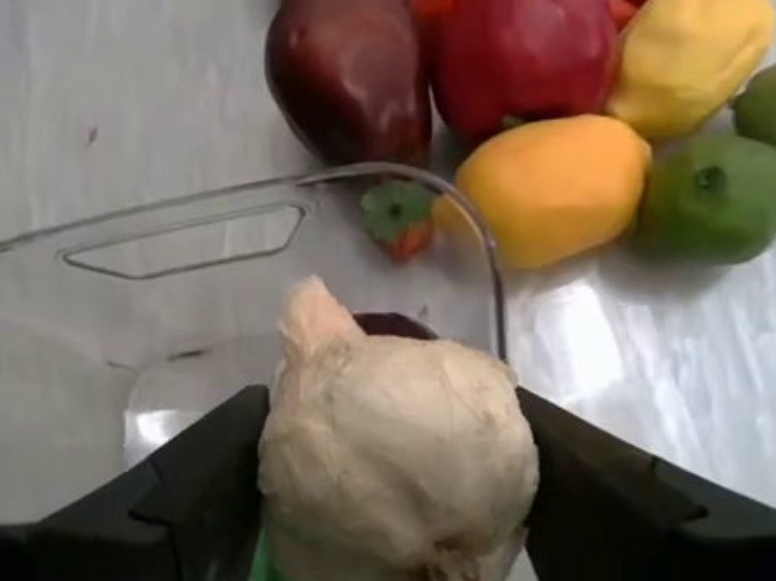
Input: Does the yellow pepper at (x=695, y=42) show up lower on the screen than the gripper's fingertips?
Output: No.
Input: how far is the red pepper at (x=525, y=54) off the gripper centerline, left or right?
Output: Looks like 2 inches to the right.
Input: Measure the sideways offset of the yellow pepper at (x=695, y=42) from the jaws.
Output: Probably 5 inches to the right.
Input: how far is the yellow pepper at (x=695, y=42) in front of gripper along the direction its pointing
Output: 5 inches in the pointing direction.
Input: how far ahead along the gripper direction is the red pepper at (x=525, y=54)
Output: Roughly 5 inches ahead of the tips.
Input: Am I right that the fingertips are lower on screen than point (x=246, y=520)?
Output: No.
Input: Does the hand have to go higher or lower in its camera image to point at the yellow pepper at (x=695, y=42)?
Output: It's up.
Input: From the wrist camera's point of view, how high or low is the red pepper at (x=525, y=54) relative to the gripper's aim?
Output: That's 3 inches up, gripper frame.
